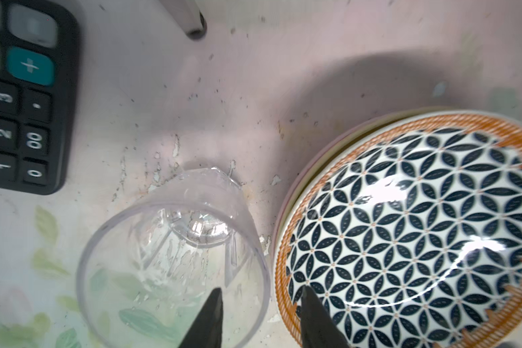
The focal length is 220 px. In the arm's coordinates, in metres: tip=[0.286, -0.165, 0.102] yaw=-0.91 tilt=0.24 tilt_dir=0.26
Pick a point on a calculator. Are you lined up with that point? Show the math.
Calculator: pixel (13, 35)
Spot straight below the gripper: (247, 203)
Offset right in the image ≈ -0.136 m
Offset up in the image ≈ 0.111 m
Image right, in the arm's axes = (cos(yaw), sin(yaw)) = (cos(-0.91), sin(-0.91)) = (0.614, -0.790)
Image up, in the arm's axes = (-sin(yaw), cos(yaw)) = (0.790, 0.614)
Move = offset right × image right + offset up × image up = -0.136 × (0.614, -0.790) + 0.111 × (0.790, 0.614) = (0.004, 0.176) m
New position = tip + move = (0.286, -0.165) + (0.004, 0.176) = (0.290, 0.011) m
Length of the move = √(0.004² + 0.176²) = 0.176 m
Lined up (within 0.02 m)? 0.176 ≥ 0.02, so no
